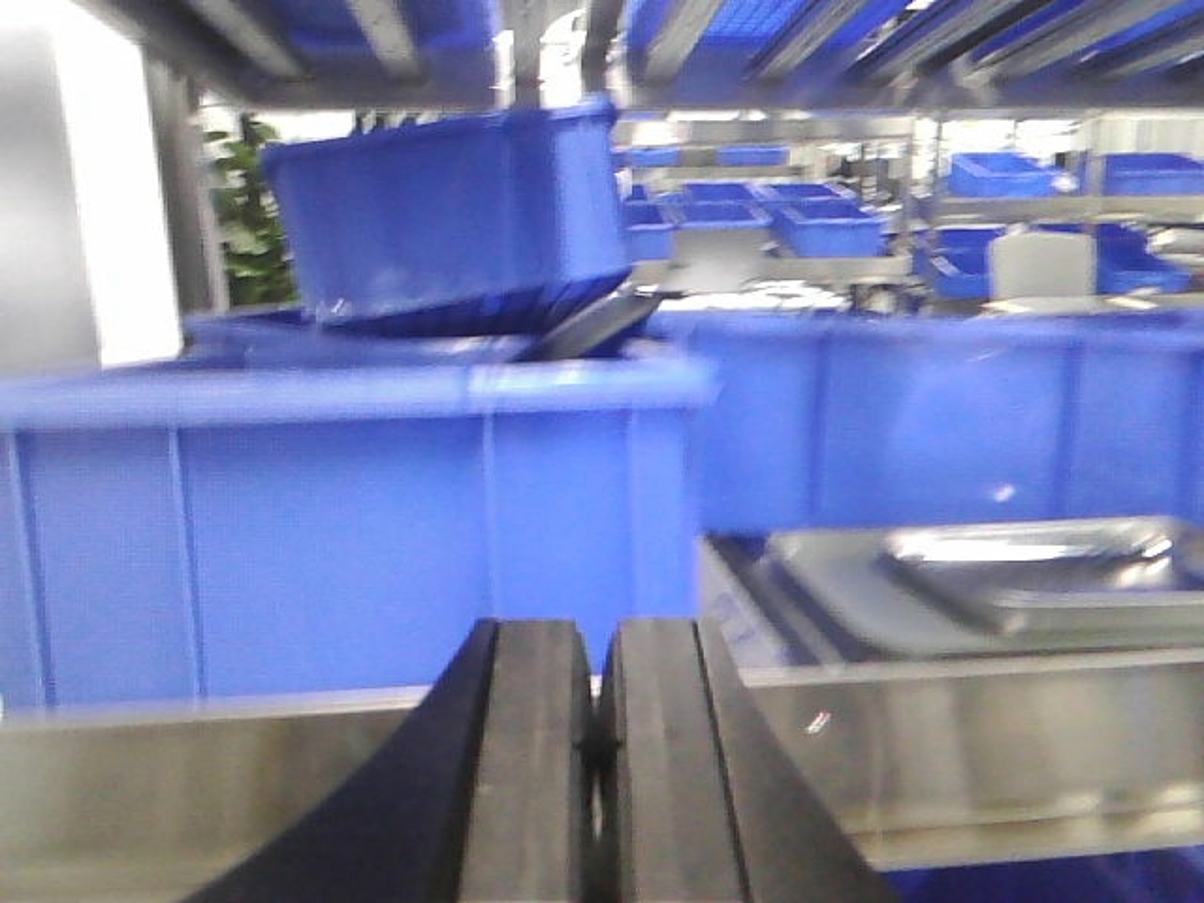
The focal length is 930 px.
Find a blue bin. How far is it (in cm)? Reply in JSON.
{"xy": [465, 224], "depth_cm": 93.4}
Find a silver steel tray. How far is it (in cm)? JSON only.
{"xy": [1125, 574], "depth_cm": 66.7}
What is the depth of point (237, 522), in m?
0.42
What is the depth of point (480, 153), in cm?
93.8
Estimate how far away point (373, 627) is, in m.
0.44
